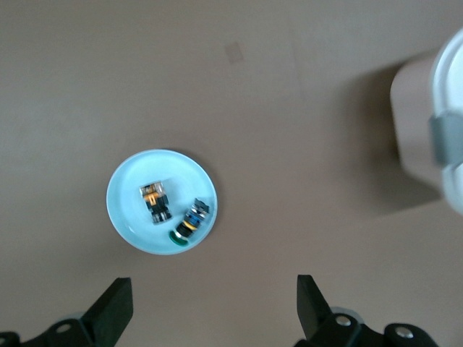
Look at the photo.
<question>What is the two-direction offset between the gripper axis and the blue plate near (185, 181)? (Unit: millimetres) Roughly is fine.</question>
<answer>73 mm left, then 27 mm up</answer>
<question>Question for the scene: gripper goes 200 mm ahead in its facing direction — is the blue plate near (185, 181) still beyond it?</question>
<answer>Yes</answer>
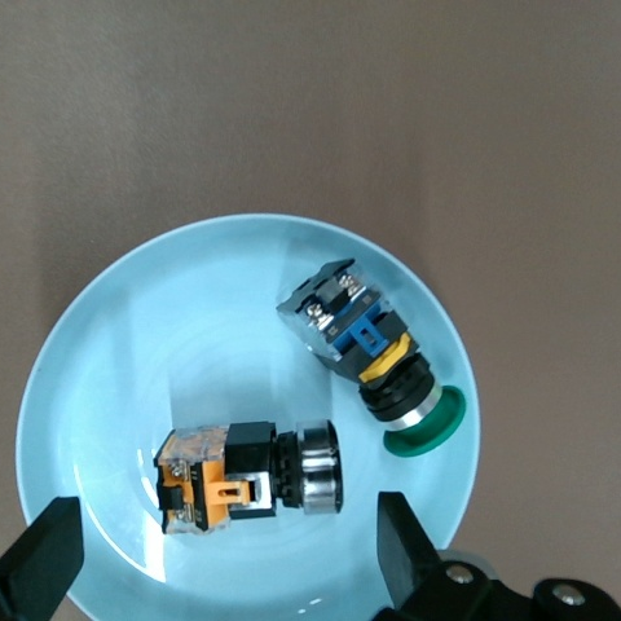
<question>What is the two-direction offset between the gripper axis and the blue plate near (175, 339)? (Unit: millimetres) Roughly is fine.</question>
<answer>26 mm left, then 49 mm up</answer>
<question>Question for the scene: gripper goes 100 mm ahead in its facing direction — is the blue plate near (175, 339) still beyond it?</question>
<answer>No</answer>
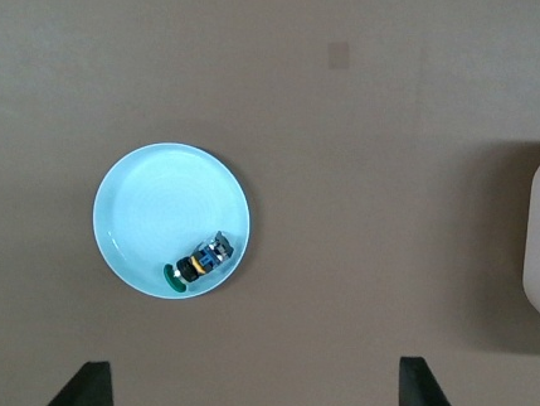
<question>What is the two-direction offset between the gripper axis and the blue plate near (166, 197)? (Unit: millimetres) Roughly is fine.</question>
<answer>137 mm left, then 10 mm up</answer>
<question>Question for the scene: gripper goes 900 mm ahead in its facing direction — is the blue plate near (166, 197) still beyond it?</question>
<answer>No</answer>
